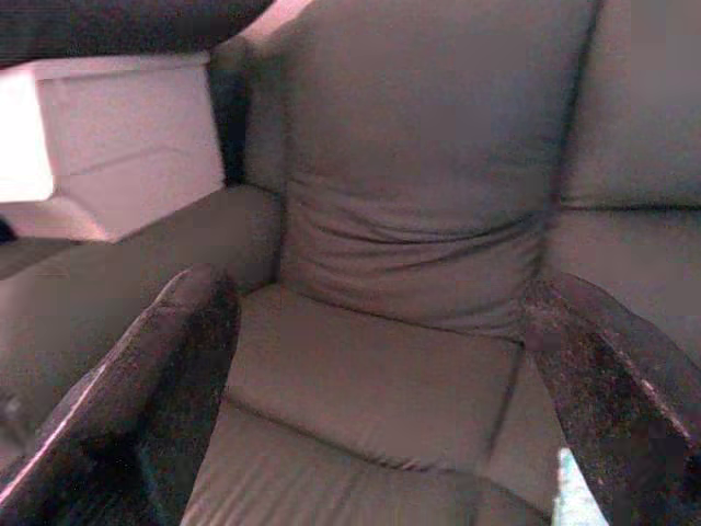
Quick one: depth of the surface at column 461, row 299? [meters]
0.764 meters.
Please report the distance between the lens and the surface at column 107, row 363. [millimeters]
65 millimeters.
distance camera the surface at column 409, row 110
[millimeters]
709 millimeters.
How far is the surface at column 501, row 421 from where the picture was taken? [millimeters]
605 millimeters.
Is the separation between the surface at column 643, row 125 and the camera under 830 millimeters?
Yep.
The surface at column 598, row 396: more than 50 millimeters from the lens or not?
Yep.
